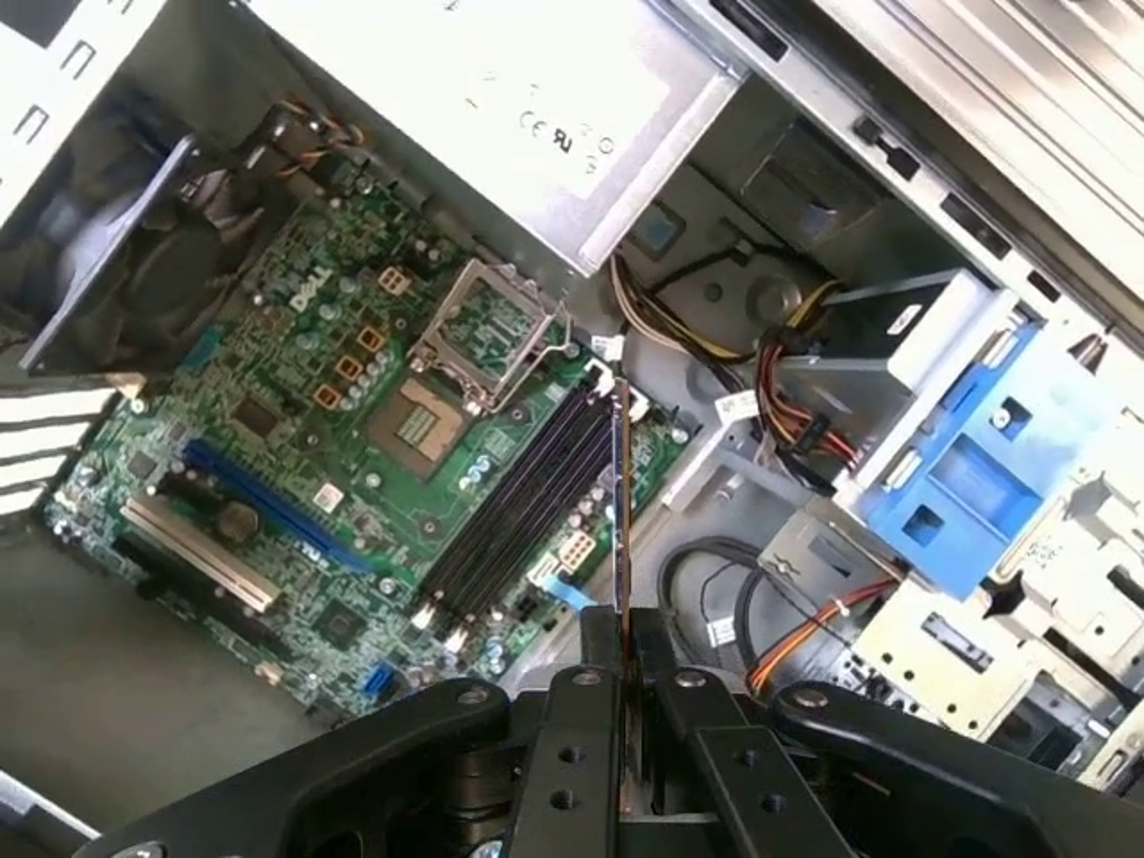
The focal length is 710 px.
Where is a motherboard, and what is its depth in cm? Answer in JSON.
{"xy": [360, 490], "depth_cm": 36.9}
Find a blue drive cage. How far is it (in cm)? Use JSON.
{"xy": [1007, 437], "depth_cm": 22.4}
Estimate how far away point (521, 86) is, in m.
0.213
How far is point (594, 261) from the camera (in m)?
0.220
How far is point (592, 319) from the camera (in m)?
0.373
